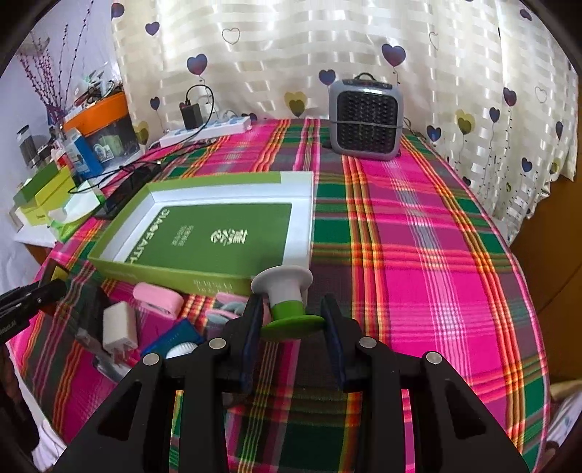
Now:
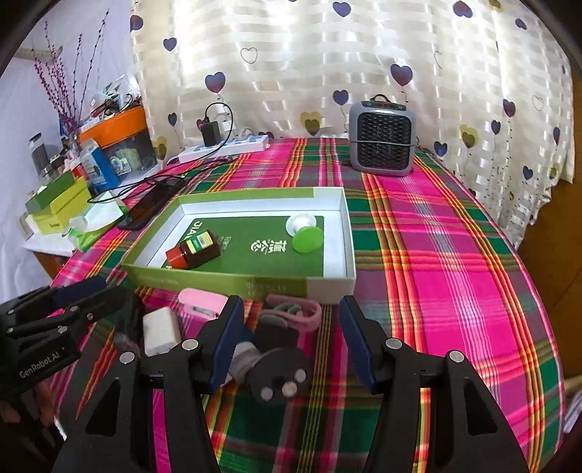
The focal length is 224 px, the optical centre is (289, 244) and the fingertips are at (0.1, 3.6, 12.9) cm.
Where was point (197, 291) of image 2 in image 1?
[150, 286]
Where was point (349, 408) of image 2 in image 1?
[294, 421]
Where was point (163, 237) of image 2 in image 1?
[131, 227]
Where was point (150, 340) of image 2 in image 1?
[107, 335]
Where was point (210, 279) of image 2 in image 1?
[161, 274]
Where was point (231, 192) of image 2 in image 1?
[200, 178]
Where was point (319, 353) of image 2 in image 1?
[266, 358]
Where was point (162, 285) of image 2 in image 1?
[124, 278]
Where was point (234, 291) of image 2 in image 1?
[186, 287]
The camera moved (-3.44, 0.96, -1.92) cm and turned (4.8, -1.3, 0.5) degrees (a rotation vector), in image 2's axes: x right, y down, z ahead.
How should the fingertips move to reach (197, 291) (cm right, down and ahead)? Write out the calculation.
Same point in image 1: (150, 286)
Lens distortion: too large to triangulate
Depth ≈ 18.0 cm
Right of the camera ≈ -8.0 cm
Down from the camera ≈ 4.1 cm
From the fingertips = (right, down, depth) - fingertips = (-8.0, 4.1, 18.0) - (0.1, 3.6, 12.9) = (-8.1, 0.5, 5.1) cm
Between the fingers? no
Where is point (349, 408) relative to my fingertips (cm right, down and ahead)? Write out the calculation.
Same point in image 1: (294, 421)
Lens distortion: too large to triangulate
Depth ≈ 11.7 cm
Right of the camera ≈ 4.1 cm
Down from the camera ≈ 11.0 cm
From the fingertips = (right, down, depth) - fingertips = (4.1, 11.0, 11.7) - (0.1, 3.6, 12.9) = (4.0, 7.4, -1.2) cm
Between the fingers? no
